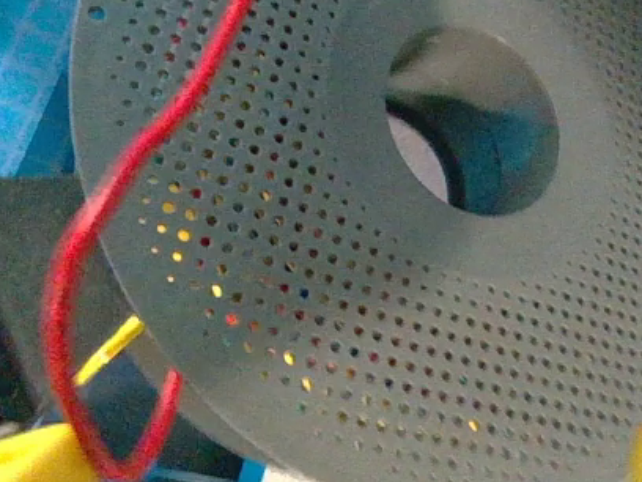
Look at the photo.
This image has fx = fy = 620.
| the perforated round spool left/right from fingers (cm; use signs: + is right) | 2.0 |
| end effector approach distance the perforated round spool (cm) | 4.3 |
